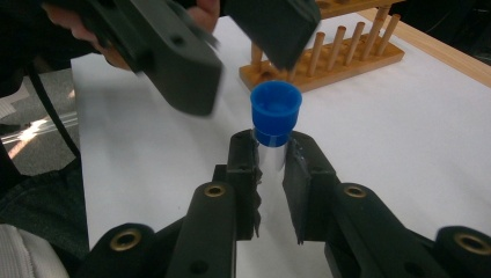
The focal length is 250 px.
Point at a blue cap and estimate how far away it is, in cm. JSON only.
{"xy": [276, 109], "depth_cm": 6.9}
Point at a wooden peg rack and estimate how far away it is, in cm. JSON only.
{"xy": [323, 64], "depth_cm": 34.3}
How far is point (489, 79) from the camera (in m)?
0.383
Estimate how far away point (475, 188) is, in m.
0.239
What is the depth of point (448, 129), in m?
0.288
